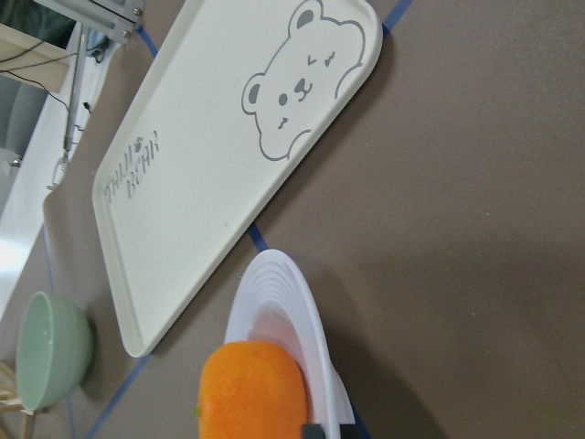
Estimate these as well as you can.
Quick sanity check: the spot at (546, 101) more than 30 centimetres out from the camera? No
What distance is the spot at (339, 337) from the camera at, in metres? About 0.246 metres.
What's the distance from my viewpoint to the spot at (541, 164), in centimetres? It's about 18.6 centimetres away.
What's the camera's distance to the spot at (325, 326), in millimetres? 254 millimetres or so.
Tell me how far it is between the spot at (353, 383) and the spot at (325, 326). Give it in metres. Around 0.036 metres.
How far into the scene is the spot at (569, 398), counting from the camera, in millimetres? The depth is 167 millimetres.
